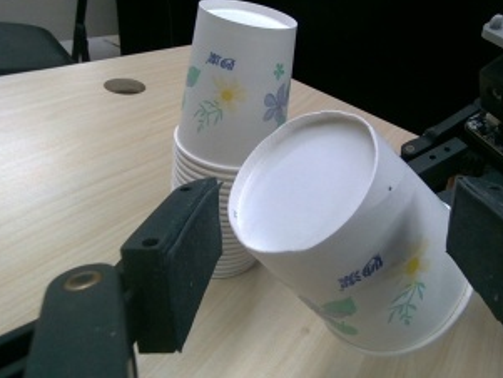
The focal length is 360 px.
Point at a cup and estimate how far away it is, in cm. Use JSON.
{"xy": [340, 228], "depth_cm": 10.3}
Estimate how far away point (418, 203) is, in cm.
12.2
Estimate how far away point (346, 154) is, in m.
0.12
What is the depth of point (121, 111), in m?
0.42
